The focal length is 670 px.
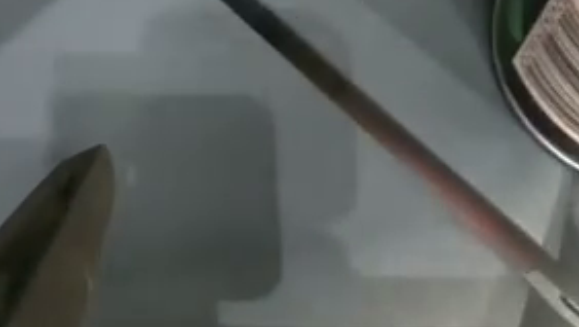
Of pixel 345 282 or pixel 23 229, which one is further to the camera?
pixel 345 282

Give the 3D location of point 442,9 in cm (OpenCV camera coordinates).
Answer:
(3.5, -3.5, 15.7)

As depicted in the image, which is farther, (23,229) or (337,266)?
(337,266)

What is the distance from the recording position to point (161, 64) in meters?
0.157

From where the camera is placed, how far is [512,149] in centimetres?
14.5

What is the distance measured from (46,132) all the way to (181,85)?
3.1cm

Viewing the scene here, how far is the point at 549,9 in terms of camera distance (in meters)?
0.120

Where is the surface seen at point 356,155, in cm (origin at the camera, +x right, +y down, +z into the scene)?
(1.5, -0.2, 14.7)

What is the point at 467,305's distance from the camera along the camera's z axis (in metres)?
0.136

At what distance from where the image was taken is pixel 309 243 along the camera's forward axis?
14.2 cm

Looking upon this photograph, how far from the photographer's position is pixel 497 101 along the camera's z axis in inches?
5.86

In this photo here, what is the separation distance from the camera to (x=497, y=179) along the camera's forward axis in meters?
0.143

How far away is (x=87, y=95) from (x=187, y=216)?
0.037 meters

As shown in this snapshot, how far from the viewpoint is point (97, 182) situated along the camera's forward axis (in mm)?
121

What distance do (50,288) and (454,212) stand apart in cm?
8.2

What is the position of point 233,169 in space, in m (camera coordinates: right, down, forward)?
(-0.012, 0.002, 0.148)

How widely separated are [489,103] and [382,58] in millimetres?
26

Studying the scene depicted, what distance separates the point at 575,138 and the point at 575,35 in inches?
1.10

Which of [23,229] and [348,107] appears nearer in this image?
[23,229]

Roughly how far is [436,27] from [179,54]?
0.193ft

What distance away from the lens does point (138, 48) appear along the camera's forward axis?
15.8 centimetres
